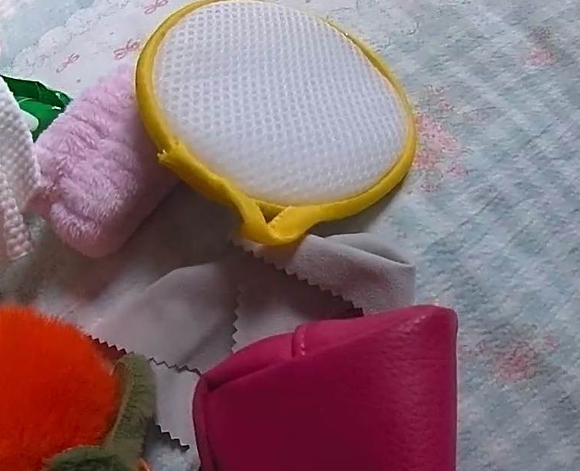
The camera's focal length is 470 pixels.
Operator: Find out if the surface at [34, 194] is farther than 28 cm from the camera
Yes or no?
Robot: no
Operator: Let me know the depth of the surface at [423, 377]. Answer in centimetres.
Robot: 8 cm
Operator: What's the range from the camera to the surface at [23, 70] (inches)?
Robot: 10 in
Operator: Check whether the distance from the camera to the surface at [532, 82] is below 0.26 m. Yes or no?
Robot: yes
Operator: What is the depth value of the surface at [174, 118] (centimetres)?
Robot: 14 cm
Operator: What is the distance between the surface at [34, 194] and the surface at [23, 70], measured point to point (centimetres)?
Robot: 15 cm
